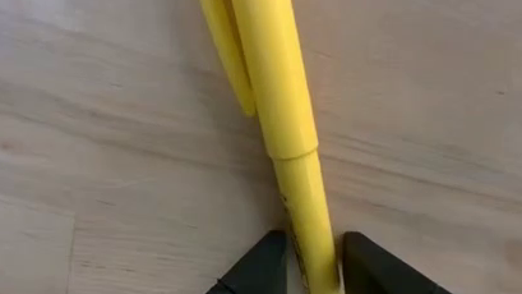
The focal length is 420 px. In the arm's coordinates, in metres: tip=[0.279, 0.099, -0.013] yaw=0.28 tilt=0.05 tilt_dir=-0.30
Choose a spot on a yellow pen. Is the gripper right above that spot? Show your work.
Yellow pen: at (271, 76)
Where the gripper would land: (320, 253)
Gap right in the picture: about -0.012 m
Gap up in the picture: about 0.048 m
Picture right, in the arm's axes = (cos(yaw), sin(yaw)) = (cos(0.28), sin(0.28)) = (0.961, 0.276)
Picture up, in the arm's axes = (-sin(yaw), cos(yaw)) = (-0.276, 0.961)
Move = gap right * picture right + gap up * picture up = -0.012 * (0.961, 0.276) + 0.048 * (-0.276, 0.961) = (-0.025, 0.043) m
Target = tip + move = (0.279, 0.099) + (-0.025, 0.043) = (0.254, 0.142) m
Distance to move = sqrt((-0.025)^2 + 0.043^2) = 0.050 m
Lined up (within 0.02 m)? 0.050 >= 0.02, so no
